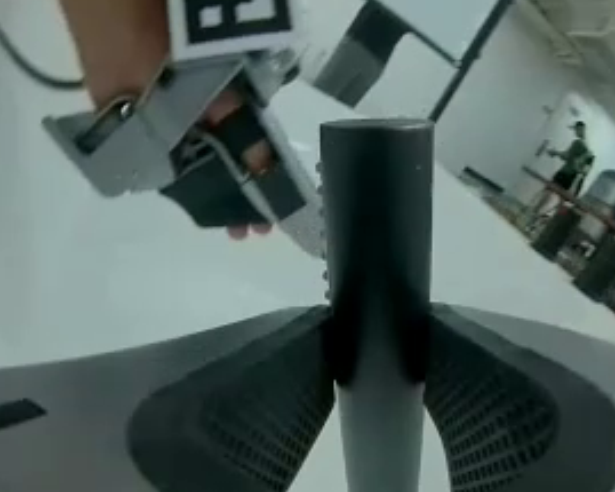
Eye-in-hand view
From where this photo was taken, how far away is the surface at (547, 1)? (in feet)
9.5
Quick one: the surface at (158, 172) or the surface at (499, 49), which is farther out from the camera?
surface at (499, 49)
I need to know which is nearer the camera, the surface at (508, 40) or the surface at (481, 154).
surface at (508, 40)
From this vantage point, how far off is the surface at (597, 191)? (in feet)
10.8
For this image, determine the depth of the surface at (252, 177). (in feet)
0.6
